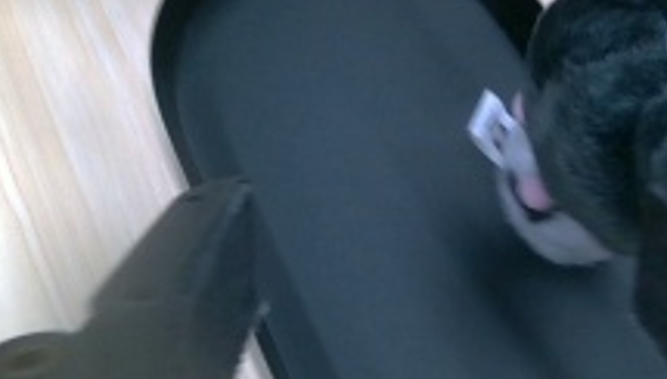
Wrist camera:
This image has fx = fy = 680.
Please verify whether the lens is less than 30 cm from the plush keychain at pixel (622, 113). yes
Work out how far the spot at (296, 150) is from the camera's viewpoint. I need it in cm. 27.8 cm
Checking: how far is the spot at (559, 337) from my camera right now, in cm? 24.2 cm
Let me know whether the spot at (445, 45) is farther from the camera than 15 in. no
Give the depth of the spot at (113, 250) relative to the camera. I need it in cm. 26.9 cm
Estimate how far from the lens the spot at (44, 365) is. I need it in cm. 6.9 cm
